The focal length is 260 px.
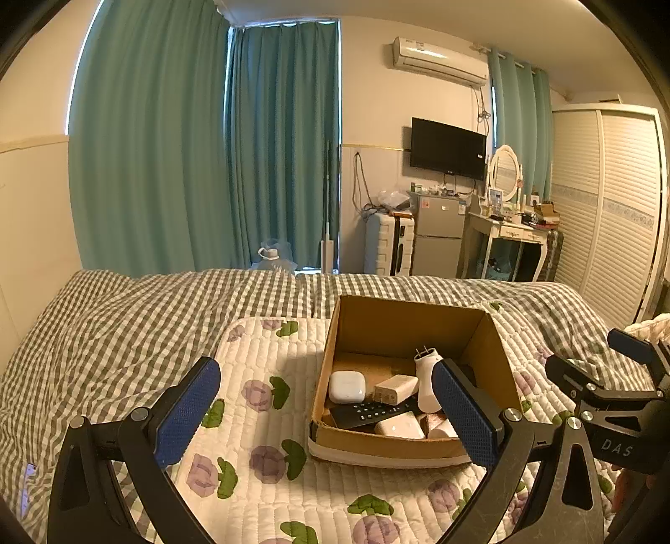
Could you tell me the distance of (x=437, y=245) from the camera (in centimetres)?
178.5

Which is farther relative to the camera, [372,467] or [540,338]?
[540,338]

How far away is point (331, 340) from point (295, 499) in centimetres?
19.0

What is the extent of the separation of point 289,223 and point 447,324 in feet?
6.560

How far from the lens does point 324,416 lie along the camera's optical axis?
0.970ft

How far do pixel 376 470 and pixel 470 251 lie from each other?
2.221 meters

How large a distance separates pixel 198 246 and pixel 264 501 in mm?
1553

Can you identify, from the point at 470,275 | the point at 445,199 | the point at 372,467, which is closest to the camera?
the point at 372,467

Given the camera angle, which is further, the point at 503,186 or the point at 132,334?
the point at 503,186

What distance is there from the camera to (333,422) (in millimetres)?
280

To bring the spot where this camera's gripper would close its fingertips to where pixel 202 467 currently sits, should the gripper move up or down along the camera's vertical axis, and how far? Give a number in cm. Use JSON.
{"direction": "down", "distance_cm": 14.0}

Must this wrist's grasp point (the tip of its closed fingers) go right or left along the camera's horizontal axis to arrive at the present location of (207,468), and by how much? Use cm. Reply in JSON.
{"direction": "left", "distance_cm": 11.5}

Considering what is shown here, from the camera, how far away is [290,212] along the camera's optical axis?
2.138 metres

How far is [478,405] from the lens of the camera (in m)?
0.071

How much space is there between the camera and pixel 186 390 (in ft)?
0.257

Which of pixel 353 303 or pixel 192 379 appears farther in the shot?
pixel 353 303

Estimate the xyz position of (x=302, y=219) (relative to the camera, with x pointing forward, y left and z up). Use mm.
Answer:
(2156, 197, 577)

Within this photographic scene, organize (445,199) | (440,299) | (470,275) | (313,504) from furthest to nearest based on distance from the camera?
(470,275) > (445,199) > (440,299) > (313,504)

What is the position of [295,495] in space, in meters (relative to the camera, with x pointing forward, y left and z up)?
(0.204, 0.032, -0.219)

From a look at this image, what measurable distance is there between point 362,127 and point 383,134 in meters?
0.178

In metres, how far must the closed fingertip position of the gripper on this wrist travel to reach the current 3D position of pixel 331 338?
0.163

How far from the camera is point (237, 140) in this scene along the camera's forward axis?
5.896 ft

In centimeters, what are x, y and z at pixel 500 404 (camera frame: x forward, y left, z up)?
(22.4, -20.3, -13.6)

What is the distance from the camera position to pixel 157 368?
11.53 inches

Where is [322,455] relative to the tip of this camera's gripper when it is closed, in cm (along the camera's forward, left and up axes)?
(9.7, 0.3, -14.1)

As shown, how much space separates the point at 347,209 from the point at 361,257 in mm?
435

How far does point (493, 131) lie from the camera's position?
1690mm
